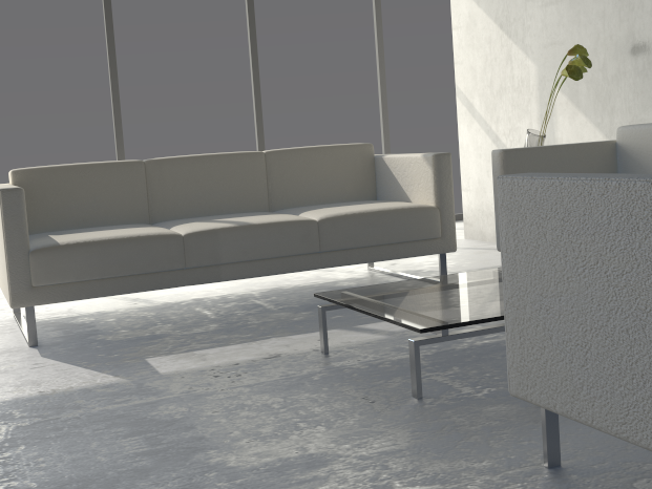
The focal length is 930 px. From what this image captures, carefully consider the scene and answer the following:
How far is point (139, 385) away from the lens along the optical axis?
2.78m

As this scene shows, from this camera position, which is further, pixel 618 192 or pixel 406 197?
pixel 406 197

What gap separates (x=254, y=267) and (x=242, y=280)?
3.33ft

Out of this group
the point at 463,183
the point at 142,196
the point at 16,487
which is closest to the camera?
the point at 16,487

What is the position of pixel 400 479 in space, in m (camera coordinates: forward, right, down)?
(1.88, 0.15, 0.47)

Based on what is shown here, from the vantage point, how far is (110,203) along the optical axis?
4.10 meters

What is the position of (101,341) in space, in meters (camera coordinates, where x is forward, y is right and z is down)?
(3.47, -0.83, 0.36)

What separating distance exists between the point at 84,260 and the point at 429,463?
6.32 ft

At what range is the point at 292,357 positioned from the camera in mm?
2994

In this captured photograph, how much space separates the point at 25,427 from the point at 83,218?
5.74 feet

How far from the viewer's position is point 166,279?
142 inches

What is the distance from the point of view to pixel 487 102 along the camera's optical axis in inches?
215

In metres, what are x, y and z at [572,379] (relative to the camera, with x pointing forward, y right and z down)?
(1.65, 0.44, 0.24)

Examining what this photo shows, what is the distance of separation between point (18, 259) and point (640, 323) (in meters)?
2.52

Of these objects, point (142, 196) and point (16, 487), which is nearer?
point (16, 487)

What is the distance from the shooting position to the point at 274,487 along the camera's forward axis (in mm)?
1884

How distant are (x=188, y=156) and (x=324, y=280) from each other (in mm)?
907

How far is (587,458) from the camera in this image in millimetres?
1920

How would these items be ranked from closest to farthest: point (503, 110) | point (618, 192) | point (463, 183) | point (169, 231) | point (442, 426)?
point (618, 192), point (442, 426), point (169, 231), point (503, 110), point (463, 183)

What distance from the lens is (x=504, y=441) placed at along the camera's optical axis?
6.75 ft

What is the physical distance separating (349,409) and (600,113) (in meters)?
2.74

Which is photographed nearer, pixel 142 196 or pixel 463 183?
pixel 142 196

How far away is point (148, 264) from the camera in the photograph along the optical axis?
357 centimetres
